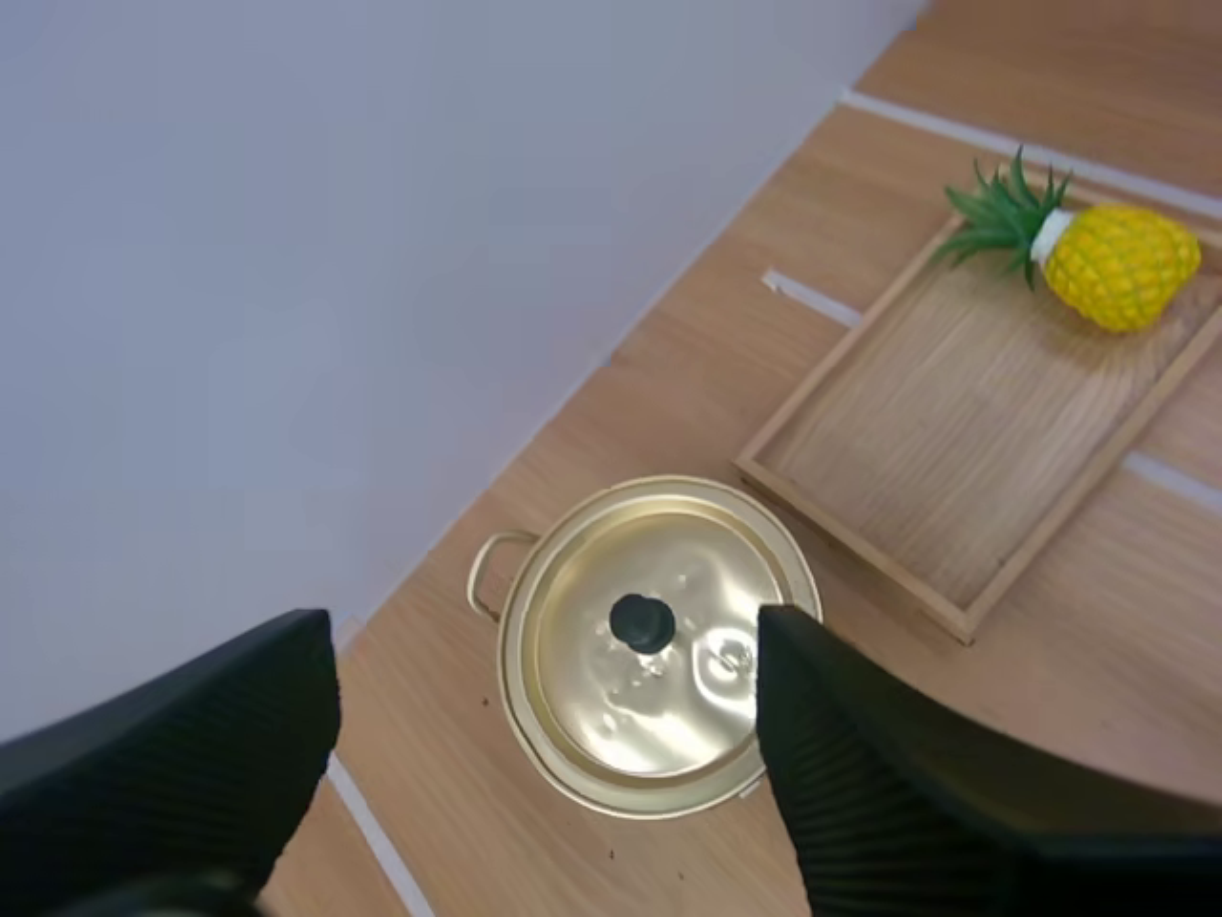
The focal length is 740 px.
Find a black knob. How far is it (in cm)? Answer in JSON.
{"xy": [640, 619], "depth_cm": 39.3}
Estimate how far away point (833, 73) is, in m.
0.631
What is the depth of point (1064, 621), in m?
0.392
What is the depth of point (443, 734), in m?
0.521
